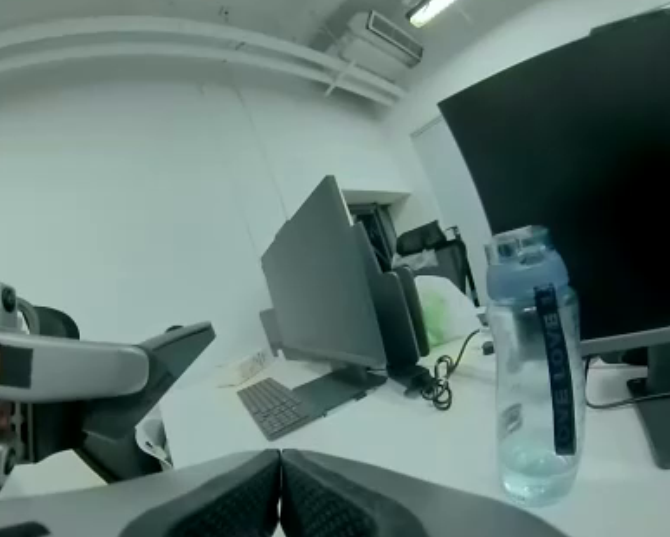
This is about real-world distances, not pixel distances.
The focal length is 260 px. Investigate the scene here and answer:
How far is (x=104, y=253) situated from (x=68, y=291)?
0.27 m

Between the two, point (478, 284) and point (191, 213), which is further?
point (478, 284)

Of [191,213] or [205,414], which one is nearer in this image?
[205,414]

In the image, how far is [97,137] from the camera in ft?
3.76

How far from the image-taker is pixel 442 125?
2.63 metres

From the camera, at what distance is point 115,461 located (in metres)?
0.32

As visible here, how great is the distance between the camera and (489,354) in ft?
1.67

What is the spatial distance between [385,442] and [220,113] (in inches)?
86.41

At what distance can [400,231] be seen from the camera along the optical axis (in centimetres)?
311.7

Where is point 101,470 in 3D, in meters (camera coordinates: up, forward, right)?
(-0.366, 0.272, -0.433)

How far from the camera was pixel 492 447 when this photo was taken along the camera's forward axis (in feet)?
0.91

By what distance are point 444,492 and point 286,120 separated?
2.50 m

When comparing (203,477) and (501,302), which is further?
(501,302)

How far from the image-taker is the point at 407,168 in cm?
295.1

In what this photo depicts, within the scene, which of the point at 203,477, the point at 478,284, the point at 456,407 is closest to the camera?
the point at 203,477

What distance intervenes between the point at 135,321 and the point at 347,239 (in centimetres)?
119.6

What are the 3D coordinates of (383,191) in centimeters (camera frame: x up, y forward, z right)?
(77.6, 269.8, 49.2)

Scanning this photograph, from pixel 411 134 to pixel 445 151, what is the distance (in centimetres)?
43.9

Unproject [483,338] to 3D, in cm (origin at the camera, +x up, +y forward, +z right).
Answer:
(-17.8, 68.9, 42.3)

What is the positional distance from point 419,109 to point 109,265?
3.13 m

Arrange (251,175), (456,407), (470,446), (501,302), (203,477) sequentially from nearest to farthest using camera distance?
(203,477) < (501,302) < (470,446) < (456,407) < (251,175)

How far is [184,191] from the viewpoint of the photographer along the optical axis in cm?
140.8

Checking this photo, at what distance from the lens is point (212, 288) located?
1.34 m
